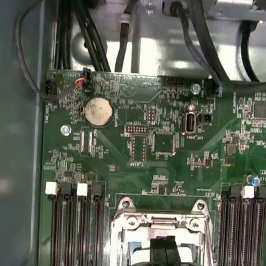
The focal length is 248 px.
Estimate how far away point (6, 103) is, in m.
0.135
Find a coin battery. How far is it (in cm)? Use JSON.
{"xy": [99, 111], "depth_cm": 17.6}
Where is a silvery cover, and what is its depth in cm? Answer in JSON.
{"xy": [161, 222], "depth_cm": 17.9}
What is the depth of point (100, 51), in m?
0.191
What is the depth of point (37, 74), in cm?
16.9
